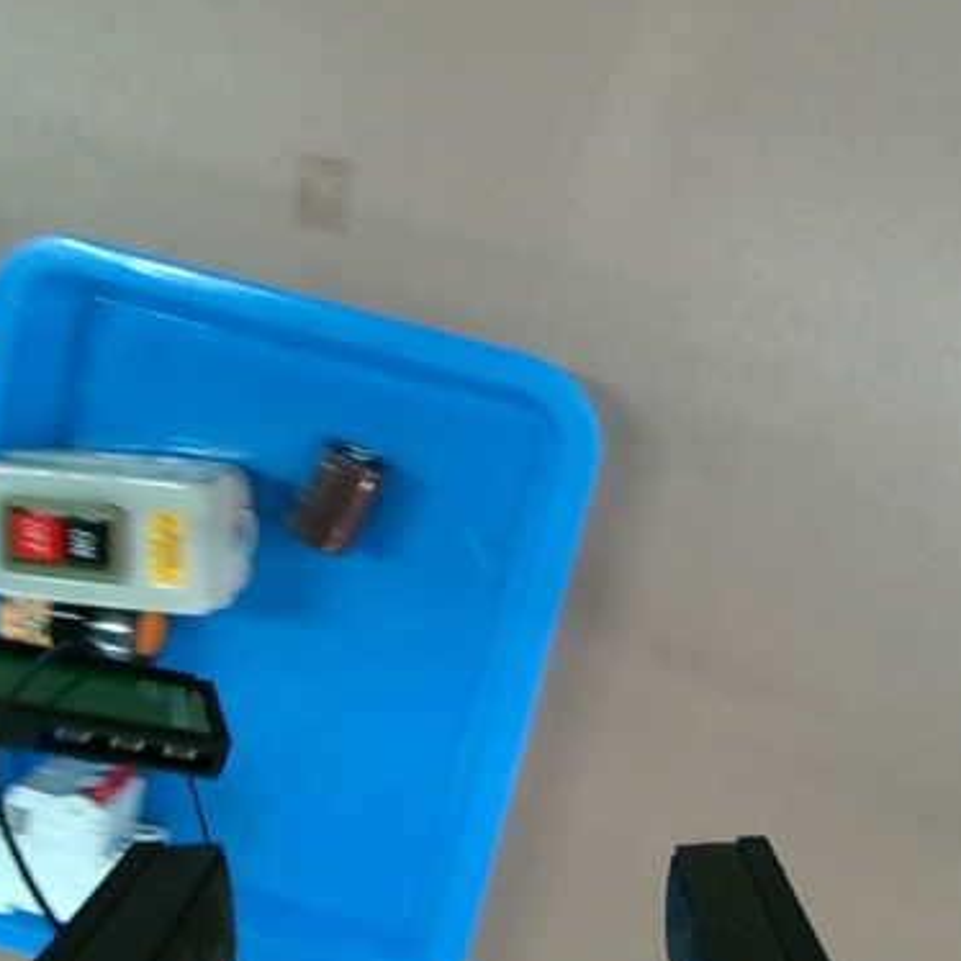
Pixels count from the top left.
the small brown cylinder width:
28 mm
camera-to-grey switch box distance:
396 mm
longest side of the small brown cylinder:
47 mm
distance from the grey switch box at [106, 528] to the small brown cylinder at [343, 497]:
94 mm
